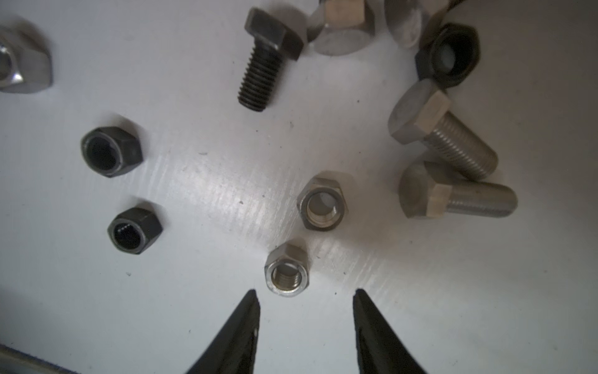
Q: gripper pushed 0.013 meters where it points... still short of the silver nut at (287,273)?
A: yes
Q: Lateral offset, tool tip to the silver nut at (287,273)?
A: left by 0.009 meters
